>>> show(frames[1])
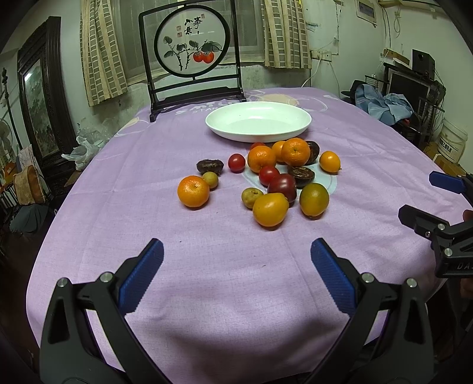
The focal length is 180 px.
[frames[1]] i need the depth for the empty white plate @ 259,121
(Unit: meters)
approximately 0.454 metres
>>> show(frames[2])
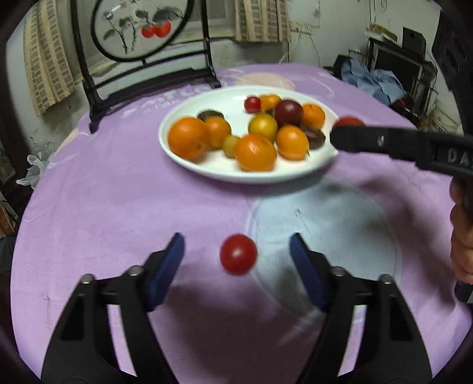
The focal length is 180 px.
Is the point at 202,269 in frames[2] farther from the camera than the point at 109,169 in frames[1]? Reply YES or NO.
NO
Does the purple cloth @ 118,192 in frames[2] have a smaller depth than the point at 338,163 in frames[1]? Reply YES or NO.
YES
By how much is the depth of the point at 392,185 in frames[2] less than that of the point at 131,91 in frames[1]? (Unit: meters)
0.871 metres
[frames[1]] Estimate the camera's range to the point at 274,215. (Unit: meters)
approximately 0.191 metres
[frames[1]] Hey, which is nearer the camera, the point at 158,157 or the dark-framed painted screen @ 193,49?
the point at 158,157
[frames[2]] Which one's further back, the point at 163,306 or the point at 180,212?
the point at 180,212
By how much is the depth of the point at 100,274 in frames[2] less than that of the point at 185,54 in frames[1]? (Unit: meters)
0.394 metres
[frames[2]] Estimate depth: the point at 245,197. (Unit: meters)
approximately 0.181 metres
